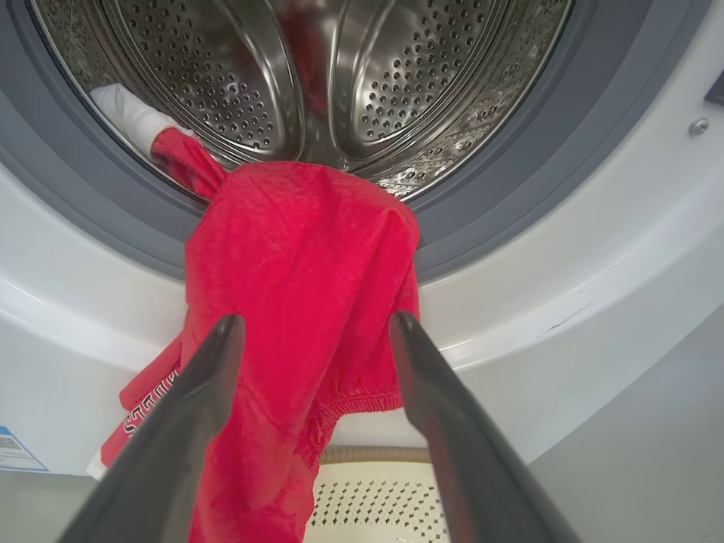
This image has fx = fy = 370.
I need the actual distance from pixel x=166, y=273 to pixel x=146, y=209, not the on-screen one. 4 cm
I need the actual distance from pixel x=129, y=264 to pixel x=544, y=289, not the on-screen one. 27 cm
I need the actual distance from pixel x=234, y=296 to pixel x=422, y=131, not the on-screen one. 43 cm
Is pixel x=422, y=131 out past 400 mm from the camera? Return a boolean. true
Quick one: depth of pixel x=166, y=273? 22 cm
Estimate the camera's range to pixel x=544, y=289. 26 cm
